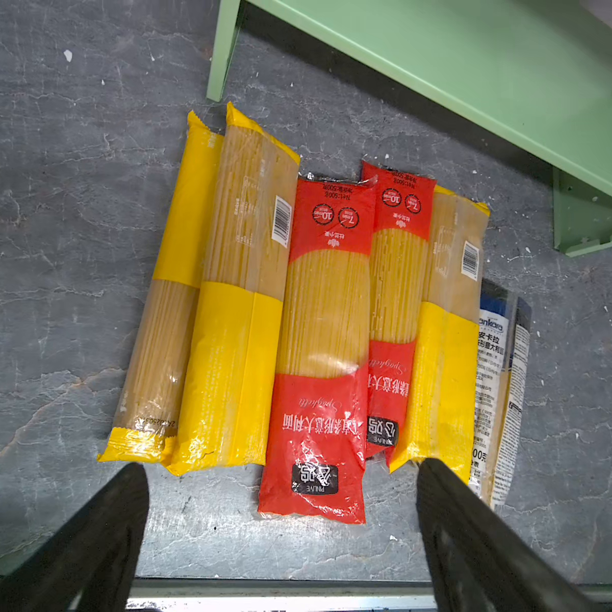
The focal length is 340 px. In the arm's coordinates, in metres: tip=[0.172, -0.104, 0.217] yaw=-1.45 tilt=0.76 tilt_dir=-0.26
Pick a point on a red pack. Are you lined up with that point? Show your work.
Red pack: pixel (316, 430)
Where the gripper would land if lowered vertically: (208, 422)
Offset right in the picture ≈ 0.088 m
Offset up in the picture ≈ -0.011 m
Picture right, in the arm's axes = (cos(yaw), sin(yaw)) = (cos(-1.45), sin(-1.45)) = (0.121, -0.993)
Picture up, in the arm's axes = (-sin(yaw), cos(yaw)) = (0.993, 0.121)
Move = offset right × picture right + offset up × picture up = 0.088 × (0.121, -0.993) + (-0.011) × (0.993, 0.121) = (0.000, -0.089) m
Goal = tip + move = (0.172, -0.104) + (0.000, -0.089) = (0.172, -0.193) m
Distance to move = √(0.000² + (-0.089)²) = 0.089 m
Lined up (within 0.02 m)? 0.089 ≥ 0.02, so no
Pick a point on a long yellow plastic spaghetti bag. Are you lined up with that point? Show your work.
Long yellow plastic spaghetti bag: pixel (221, 436)
Where the gripper would land if lowered vertically: (208, 422)
Offset right in the picture ≈ 0.011 m
Offset up in the picture ≈ -0.010 m
Picture right, in the arm's axes = (cos(yaw), sin(yaw)) = (cos(-1.45), sin(-1.45)) = (0.121, -0.993)
Picture up, in the arm's axes = (-sin(yaw), cos(yaw)) = (0.993, 0.121)
Move = offset right × picture right + offset up × picture up = 0.011 × (0.121, -0.993) + (-0.010) × (0.993, 0.121) = (-0.009, -0.012) m
Goal = tip + move = (0.172, -0.104) + (-0.009, -0.012) = (0.163, -0.116) m
Distance to move = √((-0.009)² + (-0.012)²) = 0.015 m
Lined up (within 0.02 m)? 0.015 < 0.02, so yes
